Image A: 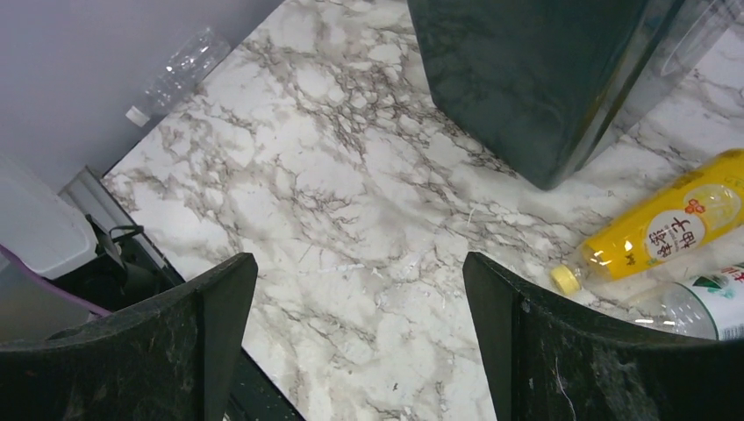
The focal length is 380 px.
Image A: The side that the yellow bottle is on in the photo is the right.
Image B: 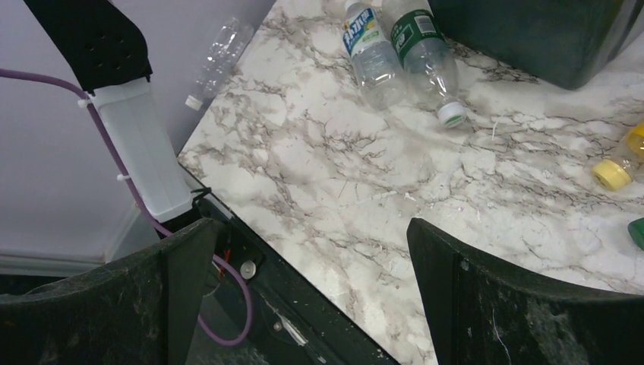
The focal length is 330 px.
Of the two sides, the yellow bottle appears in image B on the right.
